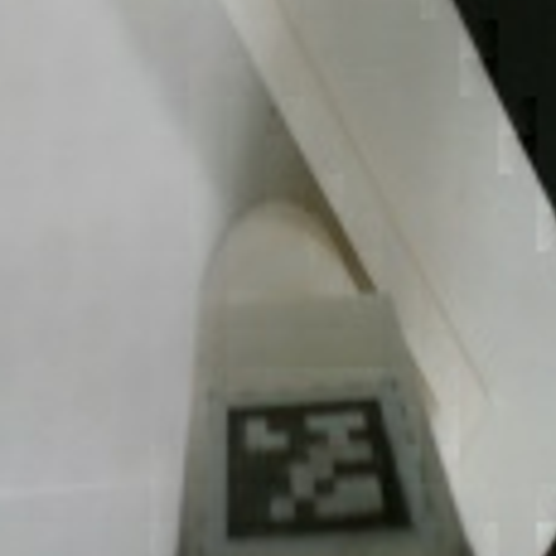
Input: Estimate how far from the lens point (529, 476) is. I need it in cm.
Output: 14.0cm
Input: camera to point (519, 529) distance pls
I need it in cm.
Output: 14.1cm
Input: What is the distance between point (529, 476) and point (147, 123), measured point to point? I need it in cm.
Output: 8.1cm
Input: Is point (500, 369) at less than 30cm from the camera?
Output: yep
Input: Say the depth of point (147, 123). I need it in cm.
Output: 14.9cm
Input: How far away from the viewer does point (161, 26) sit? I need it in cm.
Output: 14.7cm
